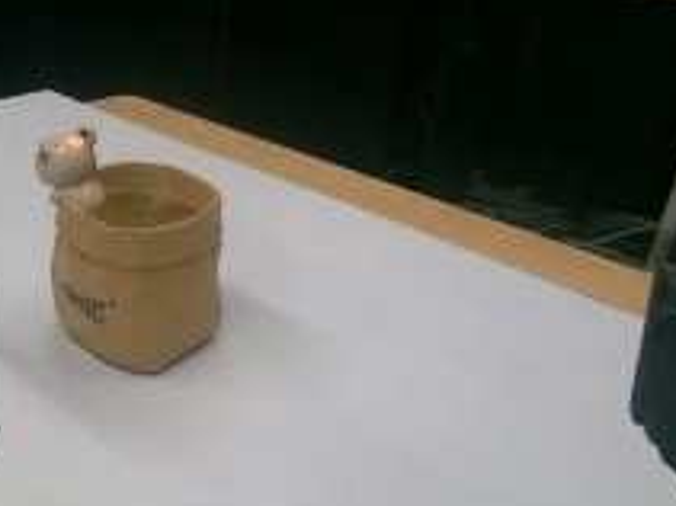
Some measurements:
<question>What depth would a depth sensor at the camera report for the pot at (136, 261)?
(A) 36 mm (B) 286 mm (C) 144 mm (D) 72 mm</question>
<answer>(B)</answer>
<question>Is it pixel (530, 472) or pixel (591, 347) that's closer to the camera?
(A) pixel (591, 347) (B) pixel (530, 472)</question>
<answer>(B)</answer>
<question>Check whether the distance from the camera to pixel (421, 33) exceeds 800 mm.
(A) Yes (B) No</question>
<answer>(A)</answer>
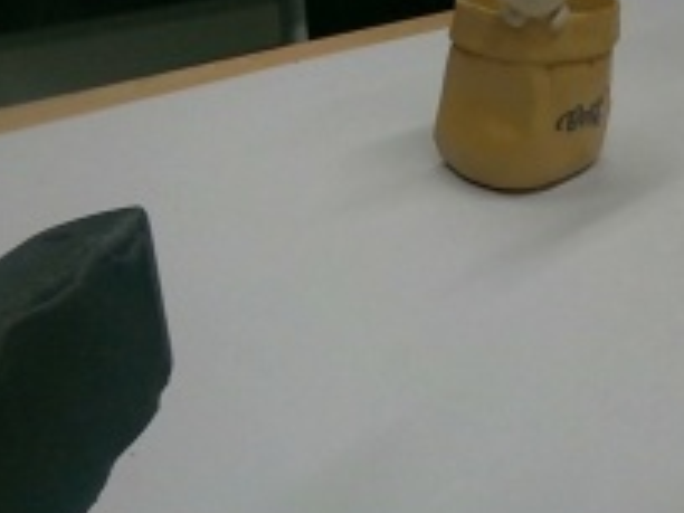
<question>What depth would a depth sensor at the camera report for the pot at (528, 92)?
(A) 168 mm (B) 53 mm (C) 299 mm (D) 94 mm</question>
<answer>(C)</answer>
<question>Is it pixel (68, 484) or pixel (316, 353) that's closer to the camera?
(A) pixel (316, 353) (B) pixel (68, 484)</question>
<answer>(B)</answer>
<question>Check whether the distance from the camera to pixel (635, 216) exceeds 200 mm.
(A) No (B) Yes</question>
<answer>(B)</answer>
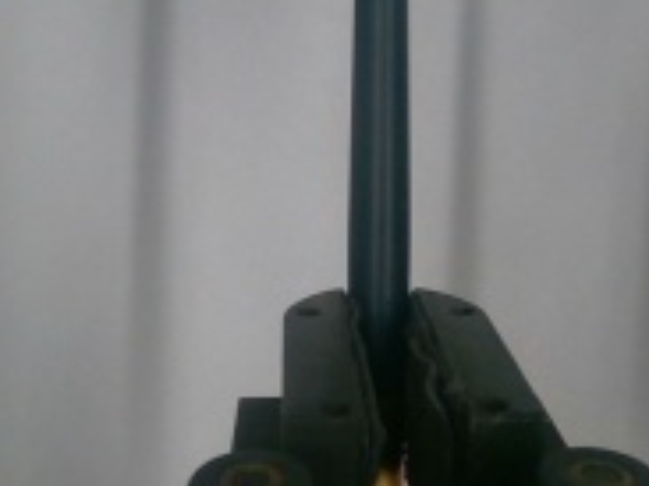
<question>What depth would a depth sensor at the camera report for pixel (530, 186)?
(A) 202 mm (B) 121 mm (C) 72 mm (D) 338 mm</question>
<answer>(A)</answer>
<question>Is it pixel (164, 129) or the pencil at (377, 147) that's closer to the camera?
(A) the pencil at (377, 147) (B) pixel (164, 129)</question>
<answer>(A)</answer>
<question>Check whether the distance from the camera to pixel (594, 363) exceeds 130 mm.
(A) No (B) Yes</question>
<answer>(B)</answer>
